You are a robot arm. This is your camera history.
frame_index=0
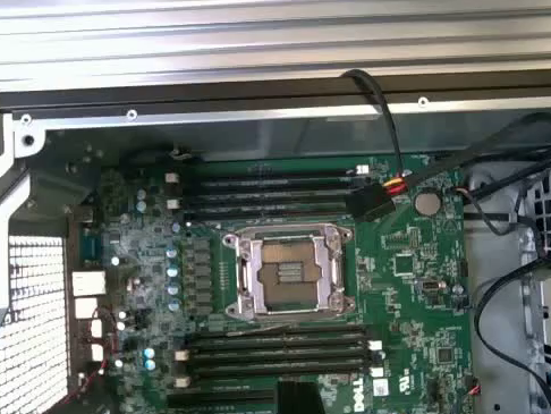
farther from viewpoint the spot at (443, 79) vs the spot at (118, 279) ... the spot at (118, 279)
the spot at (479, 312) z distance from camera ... 0.304 m
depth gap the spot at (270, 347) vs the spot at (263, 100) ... 0.136 m
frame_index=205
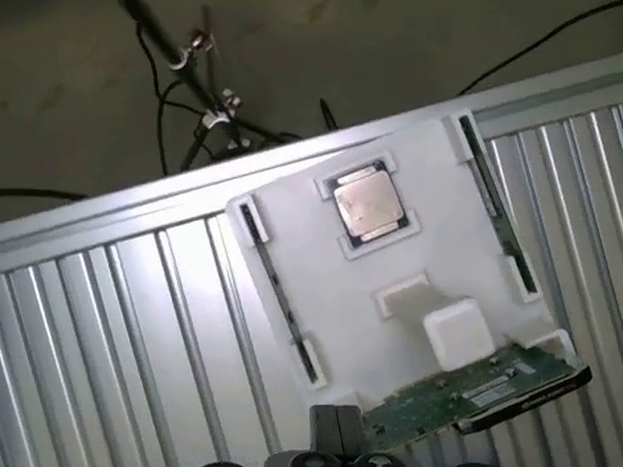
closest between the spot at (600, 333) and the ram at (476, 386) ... the ram at (476, 386)
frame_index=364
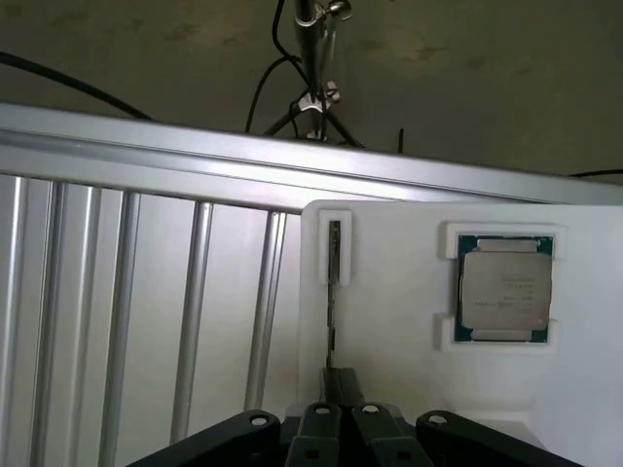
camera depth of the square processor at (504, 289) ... 0.182 m
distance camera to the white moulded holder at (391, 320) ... 0.197 m
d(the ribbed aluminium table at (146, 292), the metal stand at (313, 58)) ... 0.363 m
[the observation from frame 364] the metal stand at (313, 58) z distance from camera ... 0.459 m
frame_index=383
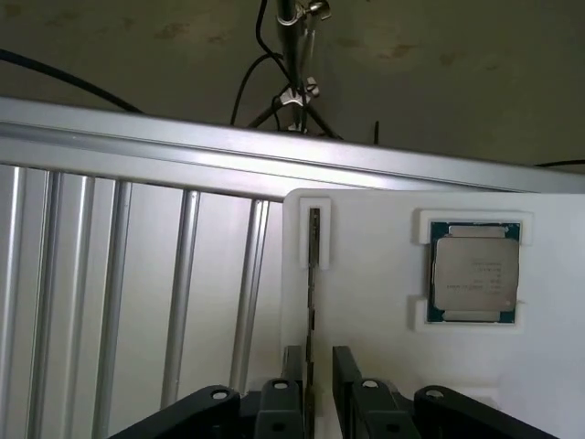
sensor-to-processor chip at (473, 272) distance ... 0.182 m
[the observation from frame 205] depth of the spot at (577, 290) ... 0.403 m
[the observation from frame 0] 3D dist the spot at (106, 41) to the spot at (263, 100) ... 0.243 m
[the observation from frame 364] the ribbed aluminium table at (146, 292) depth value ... 0.208 m
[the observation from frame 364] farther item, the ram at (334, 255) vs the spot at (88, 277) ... the spot at (88, 277)
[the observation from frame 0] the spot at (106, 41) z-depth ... 0.387 m
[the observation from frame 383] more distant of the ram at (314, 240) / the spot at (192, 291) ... the spot at (192, 291)
